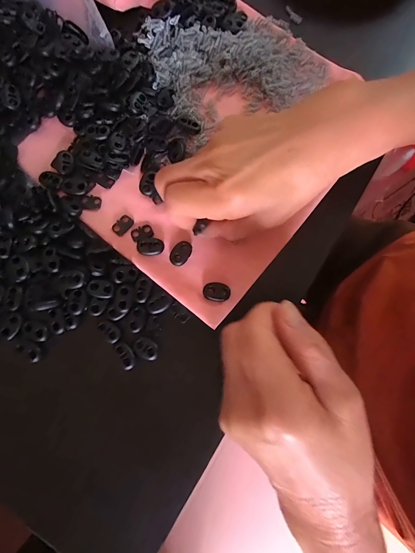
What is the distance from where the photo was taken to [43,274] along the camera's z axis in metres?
0.242

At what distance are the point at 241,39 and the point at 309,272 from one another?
2.284 ft

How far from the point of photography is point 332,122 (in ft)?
0.578

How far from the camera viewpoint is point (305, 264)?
86.9 centimetres

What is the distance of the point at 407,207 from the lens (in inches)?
26.62

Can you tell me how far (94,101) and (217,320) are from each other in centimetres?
21.3

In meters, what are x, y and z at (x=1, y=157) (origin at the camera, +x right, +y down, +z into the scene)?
(-0.177, -0.103, 0.252)

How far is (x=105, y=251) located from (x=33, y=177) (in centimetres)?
9.7

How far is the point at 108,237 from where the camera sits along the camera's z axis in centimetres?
24.6

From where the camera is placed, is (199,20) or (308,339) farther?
(199,20)

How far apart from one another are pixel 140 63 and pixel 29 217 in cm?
16.7

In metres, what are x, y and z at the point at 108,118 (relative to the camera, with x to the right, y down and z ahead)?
(-0.085, -0.137, 0.249)

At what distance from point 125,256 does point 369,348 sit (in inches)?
10.25

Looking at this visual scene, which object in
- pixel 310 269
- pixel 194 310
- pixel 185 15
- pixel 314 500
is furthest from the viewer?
pixel 310 269

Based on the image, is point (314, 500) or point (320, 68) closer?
point (314, 500)

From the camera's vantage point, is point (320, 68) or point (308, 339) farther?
point (320, 68)

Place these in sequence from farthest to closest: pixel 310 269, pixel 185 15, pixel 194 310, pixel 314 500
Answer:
pixel 310 269 → pixel 185 15 → pixel 194 310 → pixel 314 500

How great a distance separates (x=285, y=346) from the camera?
164 millimetres

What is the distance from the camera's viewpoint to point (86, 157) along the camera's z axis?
252 mm

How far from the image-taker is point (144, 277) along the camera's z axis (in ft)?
0.789

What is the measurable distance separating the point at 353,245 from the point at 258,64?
0.303m

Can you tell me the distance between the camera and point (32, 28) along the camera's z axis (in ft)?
0.773

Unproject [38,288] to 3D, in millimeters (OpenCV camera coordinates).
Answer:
(-138, 9, 244)
